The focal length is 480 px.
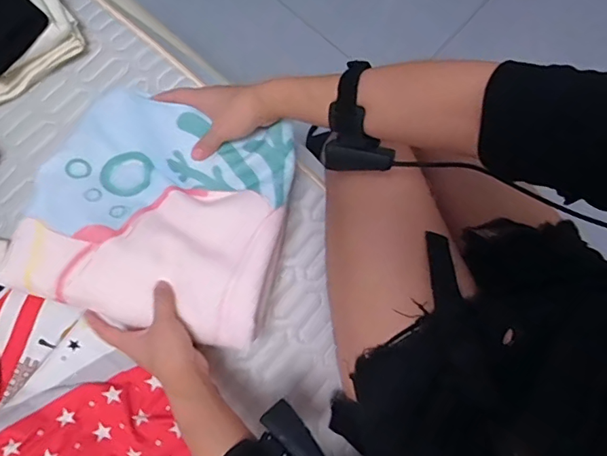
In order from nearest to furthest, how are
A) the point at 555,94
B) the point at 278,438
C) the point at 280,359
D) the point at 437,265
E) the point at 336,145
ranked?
the point at 555,94
the point at 278,438
the point at 336,145
the point at 437,265
the point at 280,359

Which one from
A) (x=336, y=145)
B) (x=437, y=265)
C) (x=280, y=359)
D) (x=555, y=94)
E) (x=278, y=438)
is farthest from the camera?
(x=280, y=359)

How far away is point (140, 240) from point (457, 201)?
0.380 m

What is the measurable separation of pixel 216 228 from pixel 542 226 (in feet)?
1.210

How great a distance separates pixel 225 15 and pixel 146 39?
71.0cm

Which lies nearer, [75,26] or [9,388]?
[9,388]

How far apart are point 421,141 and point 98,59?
0.502m

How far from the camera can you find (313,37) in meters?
1.270

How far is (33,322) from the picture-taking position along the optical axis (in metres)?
0.590

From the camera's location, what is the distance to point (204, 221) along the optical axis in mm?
545

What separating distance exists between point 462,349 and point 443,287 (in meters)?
0.080

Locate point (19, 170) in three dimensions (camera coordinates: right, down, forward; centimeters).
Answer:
(-38.1, -7.7, 65.1)

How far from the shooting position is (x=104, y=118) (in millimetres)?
619

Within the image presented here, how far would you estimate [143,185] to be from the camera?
0.597 metres

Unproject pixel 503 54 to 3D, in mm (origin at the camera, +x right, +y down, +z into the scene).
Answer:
(650, -563, 1571)

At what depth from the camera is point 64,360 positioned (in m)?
0.585

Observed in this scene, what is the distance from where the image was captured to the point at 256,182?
0.558 metres

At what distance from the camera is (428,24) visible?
1.439 m

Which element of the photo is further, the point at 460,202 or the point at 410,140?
the point at 460,202

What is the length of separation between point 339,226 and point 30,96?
18.47 inches

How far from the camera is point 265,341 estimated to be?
60.5cm

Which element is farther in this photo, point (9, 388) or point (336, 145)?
point (9, 388)

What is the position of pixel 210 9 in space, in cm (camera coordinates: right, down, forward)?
(-25.3, -59.6, 132.6)
